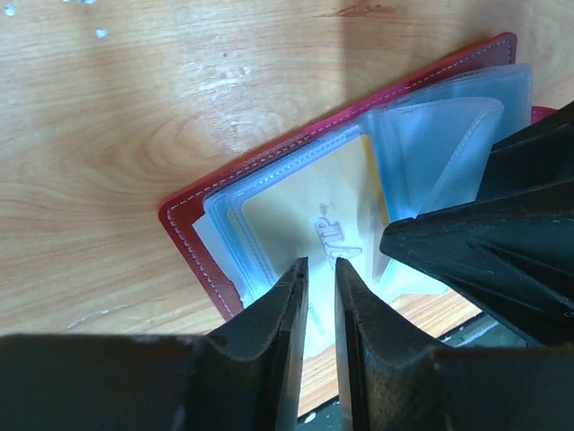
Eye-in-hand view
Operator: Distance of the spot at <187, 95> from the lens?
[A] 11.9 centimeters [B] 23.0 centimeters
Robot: A
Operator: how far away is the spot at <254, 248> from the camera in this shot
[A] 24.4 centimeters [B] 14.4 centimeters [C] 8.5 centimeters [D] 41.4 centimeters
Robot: B
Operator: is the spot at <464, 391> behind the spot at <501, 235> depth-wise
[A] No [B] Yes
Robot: A
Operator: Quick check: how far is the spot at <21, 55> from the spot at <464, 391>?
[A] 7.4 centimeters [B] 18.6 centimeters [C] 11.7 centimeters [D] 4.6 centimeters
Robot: C
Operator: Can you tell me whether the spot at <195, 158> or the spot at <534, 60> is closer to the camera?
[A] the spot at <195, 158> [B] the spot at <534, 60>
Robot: A
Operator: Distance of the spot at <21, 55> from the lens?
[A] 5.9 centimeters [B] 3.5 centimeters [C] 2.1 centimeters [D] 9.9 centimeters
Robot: D
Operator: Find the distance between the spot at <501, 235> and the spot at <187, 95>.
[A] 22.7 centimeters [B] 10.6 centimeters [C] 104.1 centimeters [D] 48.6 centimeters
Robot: B
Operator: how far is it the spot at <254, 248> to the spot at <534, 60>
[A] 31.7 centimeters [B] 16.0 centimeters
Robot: B
